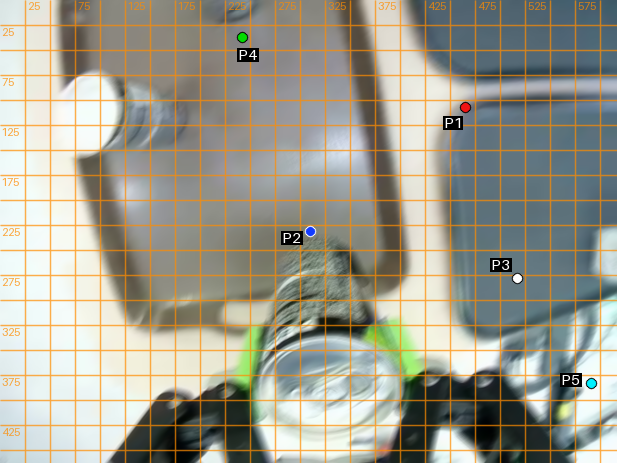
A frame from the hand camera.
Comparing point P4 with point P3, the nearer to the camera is point P4.
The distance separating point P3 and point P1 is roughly 19cm.
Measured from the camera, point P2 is 32cm away.
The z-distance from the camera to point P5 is 56cm.
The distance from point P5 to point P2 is 77cm.
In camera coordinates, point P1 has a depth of 29cm.
